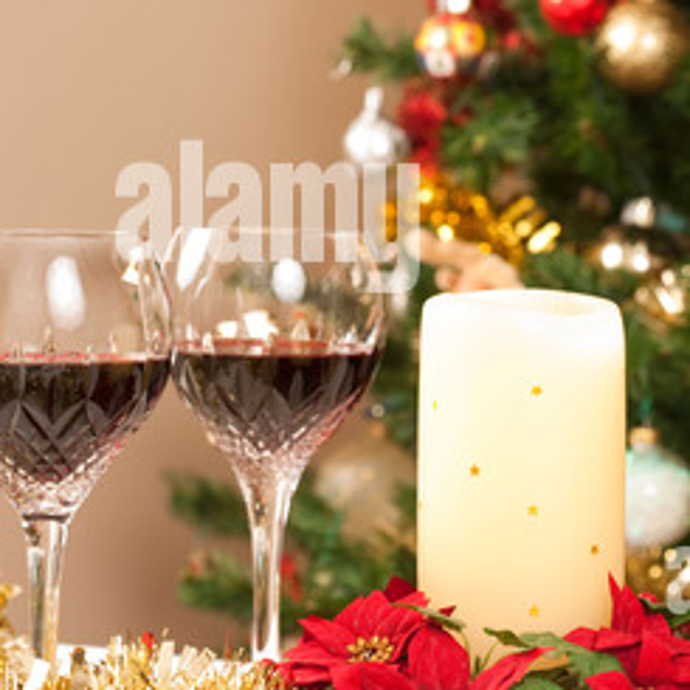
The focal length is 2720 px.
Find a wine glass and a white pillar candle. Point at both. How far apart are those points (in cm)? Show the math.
Wine glass: pixel (43, 373), depth ≈ 109.8 cm
White pillar candle: pixel (522, 460), depth ≈ 109.3 cm
Difference in the image plane ≈ 19.6 cm
Depth difference = 109.8 - 109.3 = 0.5 cm
Total distance = √(difference in the image plane² + depth difference²) = √(19.6² + 0.5²) = 19.6 cm
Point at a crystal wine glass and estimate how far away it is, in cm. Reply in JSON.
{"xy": [274, 364], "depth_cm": 118.1}
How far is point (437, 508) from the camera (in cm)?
111.4
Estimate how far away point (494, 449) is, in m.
1.096
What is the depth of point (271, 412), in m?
1.185
